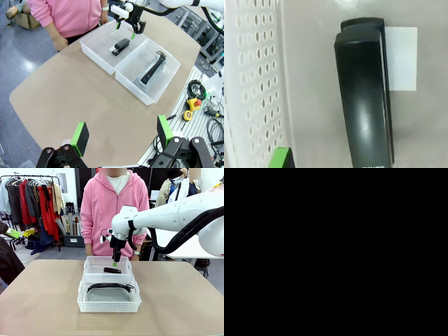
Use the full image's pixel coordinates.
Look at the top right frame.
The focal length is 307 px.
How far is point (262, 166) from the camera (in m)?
0.203
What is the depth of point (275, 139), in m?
0.229
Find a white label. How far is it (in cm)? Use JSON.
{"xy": [403, 60], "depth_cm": 23.8}
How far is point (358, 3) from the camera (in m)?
0.232
